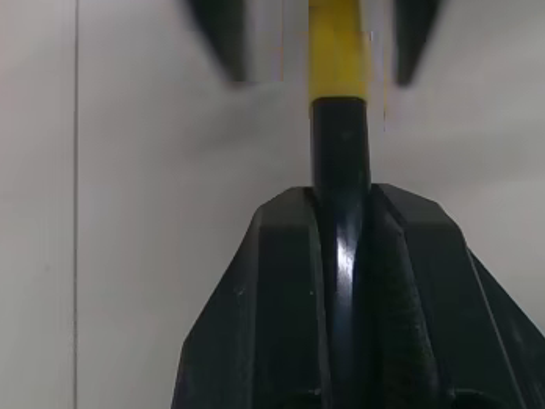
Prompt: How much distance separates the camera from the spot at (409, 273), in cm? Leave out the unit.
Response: 7.2

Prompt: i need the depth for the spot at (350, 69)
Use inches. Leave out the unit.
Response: 4.0

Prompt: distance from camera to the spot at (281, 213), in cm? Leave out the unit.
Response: 8.7

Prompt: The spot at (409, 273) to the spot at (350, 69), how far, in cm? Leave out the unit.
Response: 4.3

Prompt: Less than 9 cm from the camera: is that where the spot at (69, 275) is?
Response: nope

